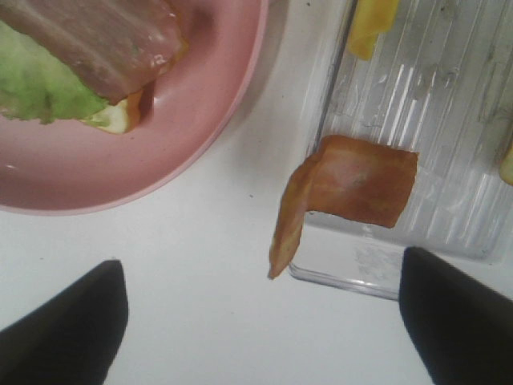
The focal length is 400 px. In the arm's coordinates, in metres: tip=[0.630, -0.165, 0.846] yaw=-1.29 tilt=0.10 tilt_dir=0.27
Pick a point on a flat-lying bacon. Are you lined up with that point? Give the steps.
Flat-lying bacon: pixel (118, 43)
Where the gripper would land: (252, 187)
Gap right in the image: about -0.056 m
Gap up in the image: about 0.071 m
Image right, in the arm's axes = (cos(yaw), sin(yaw)) = (cos(-1.29), sin(-1.29)) = (0.277, -0.961)
Image up, in the arm's axes = (-sin(yaw), cos(yaw)) = (0.961, 0.277)
Move = gap right * image right + gap up * image up = -0.056 * (0.277, -0.961) + 0.071 * (0.961, 0.277) = (0.053, 0.073) m
Goal = tip + move = (0.630, -0.165) + (0.053, 0.073) = (0.683, -0.092) m
Length of the move = sqrt(0.053^2 + 0.073^2) = 0.090 m
Lined up (within 0.02 m)? 0.090 >= 0.02, so no
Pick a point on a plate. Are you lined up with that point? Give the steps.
Plate: pixel (62, 168)
Where the gripper would land: (252, 187)
Gap right in the image: about -0.098 m
Gap up in the image: about 0.012 m
Image right, in the arm's axes = (cos(yaw), sin(yaw)) = (cos(-1.29), sin(-1.29)) = (0.277, -0.961)
Image up, in the arm's axes = (-sin(yaw), cos(yaw)) = (0.961, 0.277)
Move = gap right * image right + gap up * image up = -0.098 * (0.277, -0.961) + 0.012 * (0.961, 0.277) = (-0.016, 0.098) m
Goal = tip + move = (0.630, -0.165) + (-0.016, 0.098) = (0.614, -0.067) m
Length of the move = sqrt((-0.016)^2 + 0.098^2) = 0.099 m
Lined up (within 0.02 m)? 0.099 >= 0.02, so no
